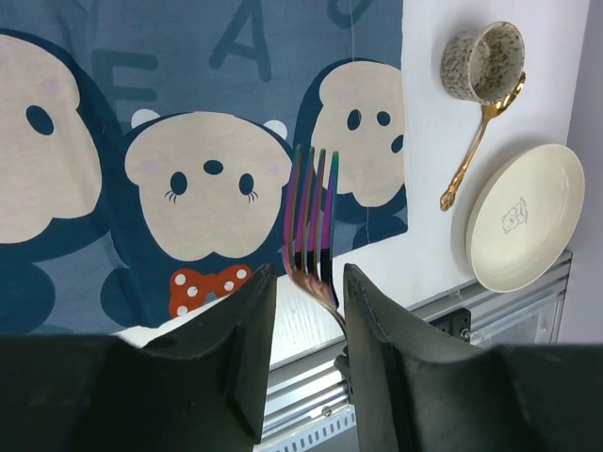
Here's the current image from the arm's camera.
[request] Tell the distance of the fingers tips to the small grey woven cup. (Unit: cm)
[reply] 34.7cm
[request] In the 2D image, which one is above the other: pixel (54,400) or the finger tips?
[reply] the finger tips
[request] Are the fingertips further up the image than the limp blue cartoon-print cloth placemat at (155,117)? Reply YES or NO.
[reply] NO
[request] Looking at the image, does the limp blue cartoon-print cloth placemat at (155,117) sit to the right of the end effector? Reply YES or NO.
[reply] NO
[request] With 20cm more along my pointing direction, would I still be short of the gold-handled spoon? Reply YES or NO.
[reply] YES
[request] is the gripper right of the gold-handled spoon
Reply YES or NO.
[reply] NO
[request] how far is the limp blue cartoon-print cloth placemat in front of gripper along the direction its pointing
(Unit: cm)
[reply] 15.9cm
